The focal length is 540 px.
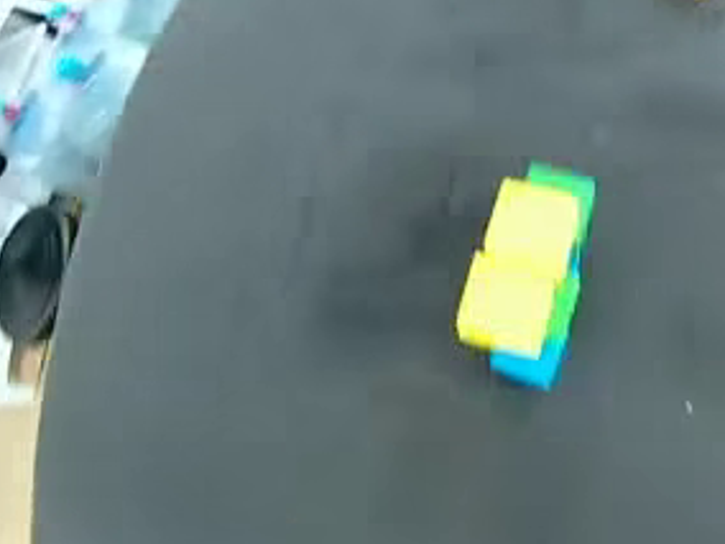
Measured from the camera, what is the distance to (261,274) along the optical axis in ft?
1.100

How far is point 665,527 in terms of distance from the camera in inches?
8.75

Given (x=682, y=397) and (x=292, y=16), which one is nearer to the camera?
(x=682, y=397)

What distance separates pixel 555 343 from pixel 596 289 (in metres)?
0.054

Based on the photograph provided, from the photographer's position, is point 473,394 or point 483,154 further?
point 483,154

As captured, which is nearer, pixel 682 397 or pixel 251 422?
pixel 682 397

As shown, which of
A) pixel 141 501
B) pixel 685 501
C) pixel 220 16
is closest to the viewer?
pixel 685 501

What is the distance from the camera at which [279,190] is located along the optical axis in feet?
1.135

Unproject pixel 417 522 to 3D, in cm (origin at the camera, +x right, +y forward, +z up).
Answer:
(2.7, 26.8, -13.5)

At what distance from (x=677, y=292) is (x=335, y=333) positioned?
19.2 centimetres

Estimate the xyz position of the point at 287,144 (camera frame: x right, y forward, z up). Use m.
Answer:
(-0.052, 0.353, 0.087)

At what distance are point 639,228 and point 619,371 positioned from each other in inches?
3.17

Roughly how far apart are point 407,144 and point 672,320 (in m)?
0.184

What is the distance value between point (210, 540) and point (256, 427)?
84 millimetres

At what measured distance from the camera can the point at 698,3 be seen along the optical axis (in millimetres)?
287

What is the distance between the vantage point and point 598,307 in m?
0.263

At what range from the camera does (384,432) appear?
28.6 cm

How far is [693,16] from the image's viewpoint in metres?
0.286

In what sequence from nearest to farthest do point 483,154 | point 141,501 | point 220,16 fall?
1. point 483,154
2. point 141,501
3. point 220,16

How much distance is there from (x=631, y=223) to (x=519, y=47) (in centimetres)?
13.8

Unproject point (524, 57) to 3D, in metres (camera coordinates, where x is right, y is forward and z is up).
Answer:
(0.093, 0.314, 0.141)

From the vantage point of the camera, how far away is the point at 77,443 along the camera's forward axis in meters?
0.365

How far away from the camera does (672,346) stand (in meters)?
0.245
